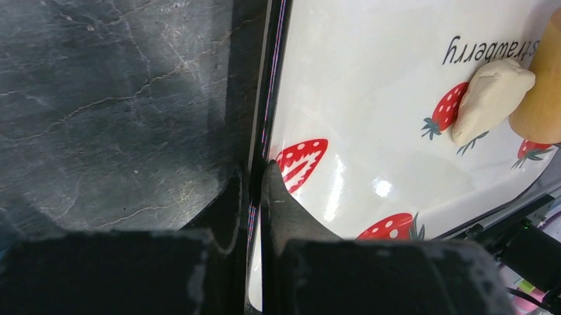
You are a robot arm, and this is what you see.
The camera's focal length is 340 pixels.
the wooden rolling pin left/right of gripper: Right.
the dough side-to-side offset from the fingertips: Right: 15 centimeters.
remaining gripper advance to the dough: 7 centimeters.
